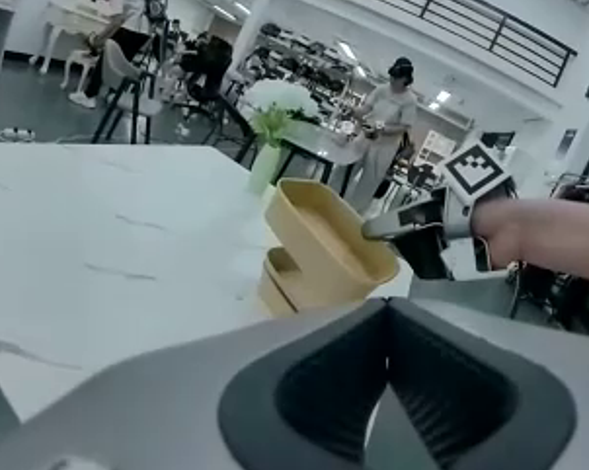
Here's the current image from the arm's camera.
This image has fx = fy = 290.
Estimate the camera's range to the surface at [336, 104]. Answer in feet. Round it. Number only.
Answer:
14
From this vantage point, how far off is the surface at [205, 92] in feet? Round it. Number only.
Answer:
12
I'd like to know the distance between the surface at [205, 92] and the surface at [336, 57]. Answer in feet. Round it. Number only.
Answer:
7
